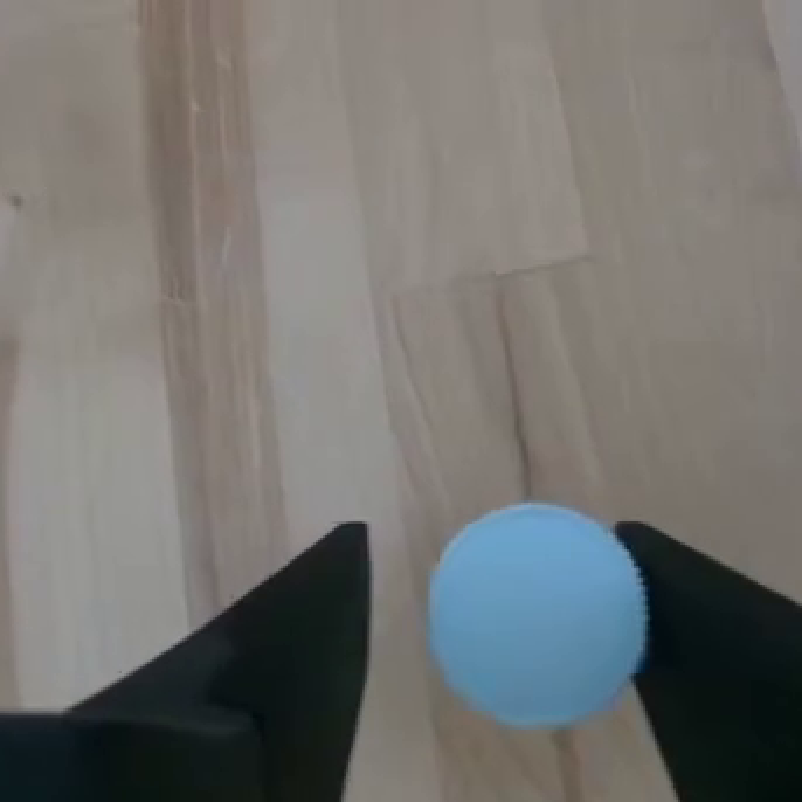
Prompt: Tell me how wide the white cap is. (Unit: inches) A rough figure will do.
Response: 1 inch

